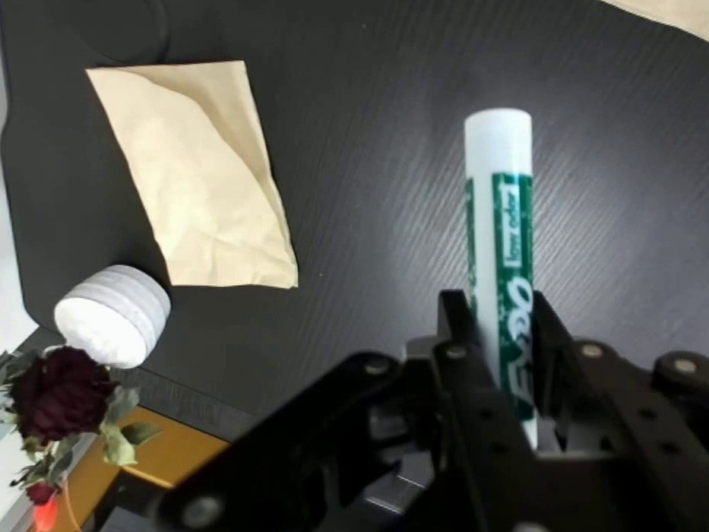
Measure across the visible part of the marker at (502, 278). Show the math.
Real size ≈ 1.7 cm
Opposite edges: (469, 279), (532, 278)
Apparent size = √((532 - 469)² + (279 - 278)²) = 63 px
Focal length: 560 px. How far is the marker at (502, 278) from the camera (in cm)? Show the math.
Distance from the camera = focal length · real size / apparent size = 560 · 1.7 / 63 = 15.1 cm
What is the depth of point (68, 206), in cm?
43.5
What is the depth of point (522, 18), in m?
0.271
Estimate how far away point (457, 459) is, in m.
0.089
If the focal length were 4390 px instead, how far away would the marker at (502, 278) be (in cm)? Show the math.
Distance from the camera = focal length · real size / apparent size = 4390 · 1.7 / 63 = 118.5 cm
